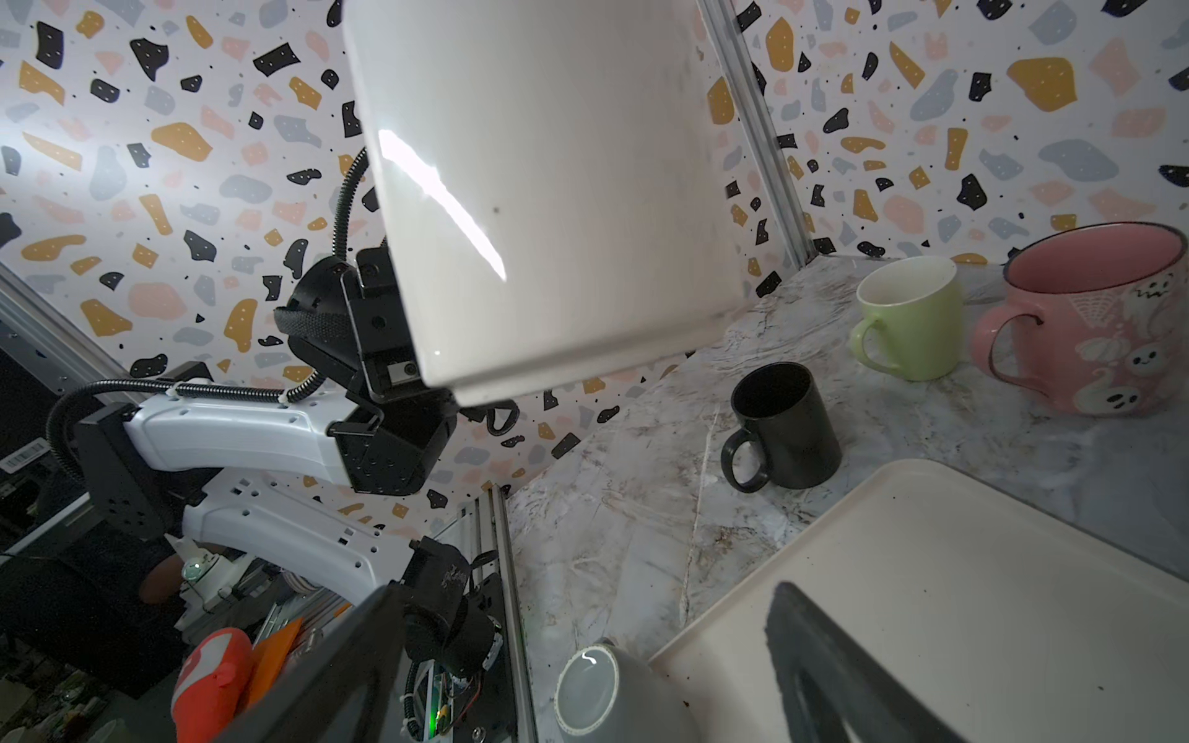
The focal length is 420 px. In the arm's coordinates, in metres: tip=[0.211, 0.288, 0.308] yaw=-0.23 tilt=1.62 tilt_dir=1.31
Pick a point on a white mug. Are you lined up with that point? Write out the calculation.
White mug: pixel (617, 703)
Spot straight below the gripper: below the picture
Gap right in the picture ~ -0.082 m
Gap up in the picture ~ 0.096 m
Picture right, in the arm's axes = (cos(yaw), sin(yaw)) = (cos(-0.23), sin(-0.23)) = (0.974, -0.228)
Picture up, in the arm's axes = (-sin(yaw), cos(yaw)) = (0.228, 0.974)
Move = gap right * picture right + gap up * picture up = -0.082 * (0.974, -0.228) + 0.096 * (0.228, 0.974) = (-0.058, 0.112) m
Target = tip + move = (0.211, 0.288) + (-0.058, 0.112) = (0.153, 0.400) m
Length of the move = sqrt((-0.058)**2 + 0.112**2) = 0.126 m
Lined up (within 0.02 m)? 0.126 >= 0.02, so no
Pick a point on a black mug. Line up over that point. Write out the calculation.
Black mug: pixel (802, 452)
Spot straight below the gripper: below the picture
Gap right in the picture ~ 0.113 m
Gap up in the picture ~ 0.271 m
Picture right, in the arm's axes = (cos(yaw), sin(yaw)) = (cos(-0.23), sin(-0.23)) = (0.974, -0.228)
Picture up, in the arm's axes = (-sin(yaw), cos(yaw)) = (0.228, 0.974)
Move = gap right * picture right + gap up * picture up = 0.113 * (0.974, -0.228) + 0.271 * (0.228, 0.974) = (0.172, 0.238) m
Target = tip + move = (0.211, 0.288) + (0.172, 0.238) = (0.383, 0.526) m
Length of the move = sqrt(0.172**2 + 0.238**2) = 0.294 m
Lined up before moving (within 0.02 m)? 0.294 >= 0.02, so no
